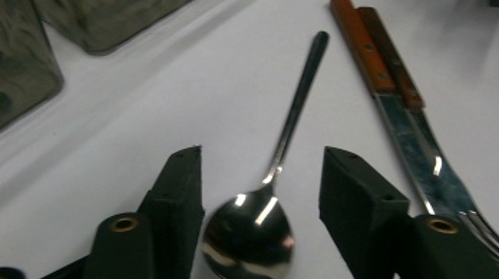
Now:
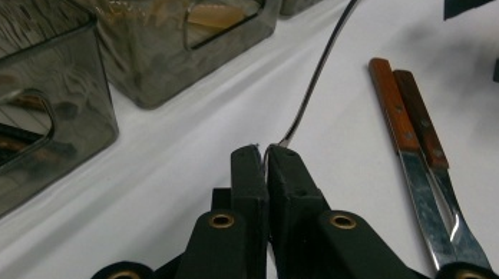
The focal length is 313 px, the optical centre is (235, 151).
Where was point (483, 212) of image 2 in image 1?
[462, 151]
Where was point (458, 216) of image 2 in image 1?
[439, 157]
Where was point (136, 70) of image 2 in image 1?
[79, 8]
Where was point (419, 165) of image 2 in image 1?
[397, 106]
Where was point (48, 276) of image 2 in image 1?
out of view
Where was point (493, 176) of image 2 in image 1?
[471, 116]
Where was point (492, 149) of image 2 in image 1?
[469, 89]
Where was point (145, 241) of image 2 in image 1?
[102, 200]
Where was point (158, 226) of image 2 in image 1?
[116, 183]
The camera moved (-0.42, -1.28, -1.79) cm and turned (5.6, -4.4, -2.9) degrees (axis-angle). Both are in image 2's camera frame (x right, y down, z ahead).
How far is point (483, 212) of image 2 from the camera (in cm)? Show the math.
Same point in image 1: (462, 151)
Lens distortion: small
Corrected for the turn = (462, 151) rotated by (-5.6, 4.4, 2.9) degrees = (502, 196)
Parallax in x = 502 - 483 = 19 px
Pixels from centre = 502 - 235 = 267 px
Depth = (focal length * move right - pixels from centre * move ahead) / parallax = (313 * (-0.42) - 267 * (-1.79)) / 19 = (-131.46 - (-477.93)) / 19 = 346.47 / 19 = 18.2 cm
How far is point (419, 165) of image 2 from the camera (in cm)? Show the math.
Same point in image 1: (397, 106)
Lens distortion: small
Corrected for the turn = (397, 106) rotated by (-5.6, 4.4, 2.9) degrees = (429, 145)
Parallax in y = 145 - 165 = -20 px
Pixels from centre = 145 - 151 = -6 px
Depth = (focal length * move down - pixels from centre * move ahead) / parallax = (313 * (-1.28) - (-6) * (-1.79)) / (-20) = (-400.64 - 10.74) / (-20) = -411.38 / (-20) = 20.6 cm
